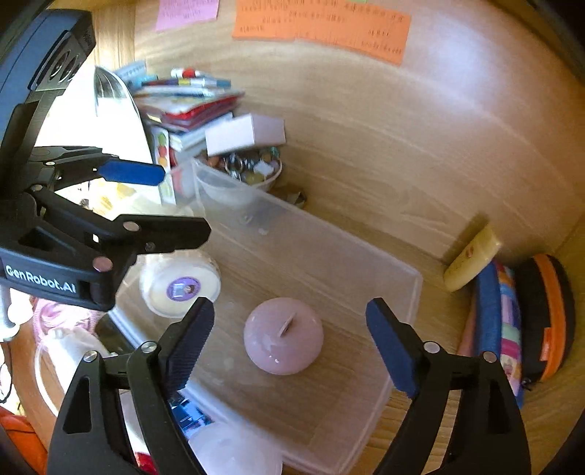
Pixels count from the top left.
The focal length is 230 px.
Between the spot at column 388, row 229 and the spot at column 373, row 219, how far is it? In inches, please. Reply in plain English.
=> In the real scene, the spot at column 373, row 219 and the spot at column 388, row 229 are separated by 1.0 inches, point to point.
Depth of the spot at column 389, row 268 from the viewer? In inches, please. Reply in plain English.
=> In camera coordinates, the spot at column 389, row 268 has a depth of 6.6 inches.
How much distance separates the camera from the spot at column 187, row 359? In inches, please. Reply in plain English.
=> As far as I can tell, the spot at column 187, row 359 is 3.0 inches from the camera.
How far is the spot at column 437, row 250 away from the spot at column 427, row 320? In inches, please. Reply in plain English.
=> As the crow flies, the spot at column 437, row 250 to the spot at column 427, row 320 is 4.3 inches.
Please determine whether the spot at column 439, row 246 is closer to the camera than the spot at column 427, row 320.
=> No.
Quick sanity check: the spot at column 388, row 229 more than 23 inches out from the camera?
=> No.
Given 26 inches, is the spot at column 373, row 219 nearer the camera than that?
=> Yes.
